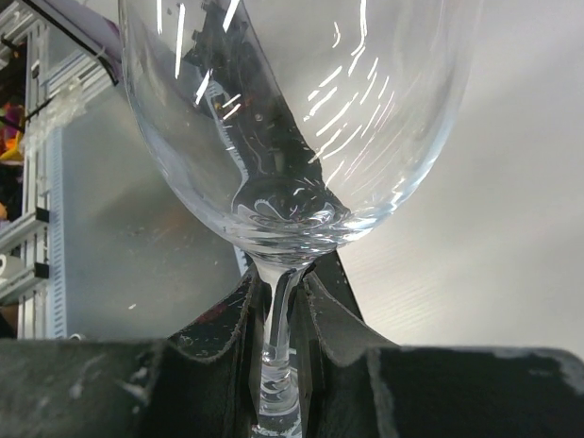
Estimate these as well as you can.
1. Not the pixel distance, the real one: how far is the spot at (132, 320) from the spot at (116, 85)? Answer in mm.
Approx. 492 millimeters
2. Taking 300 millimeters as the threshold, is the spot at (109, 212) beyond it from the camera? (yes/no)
Yes
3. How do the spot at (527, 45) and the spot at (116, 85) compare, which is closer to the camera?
The spot at (527, 45)
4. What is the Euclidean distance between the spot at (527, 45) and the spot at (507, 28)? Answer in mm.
Approx. 35 millimeters
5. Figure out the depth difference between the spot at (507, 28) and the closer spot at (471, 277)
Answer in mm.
Approx. 61 millimeters
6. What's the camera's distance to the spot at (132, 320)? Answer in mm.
Approx. 543 millimeters
